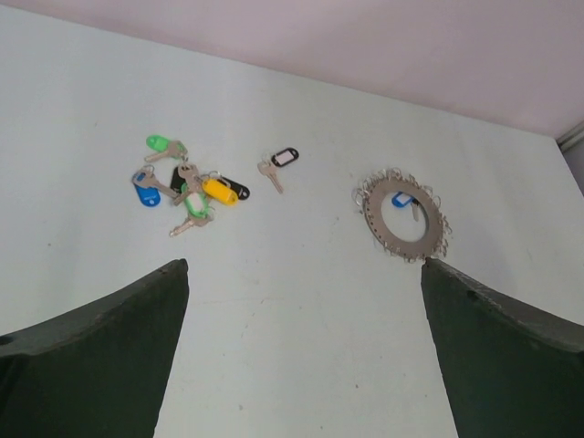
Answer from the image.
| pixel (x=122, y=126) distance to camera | 19.9 inches |
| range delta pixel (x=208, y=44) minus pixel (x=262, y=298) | 5.9 inches |
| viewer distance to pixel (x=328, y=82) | 27.3 inches |
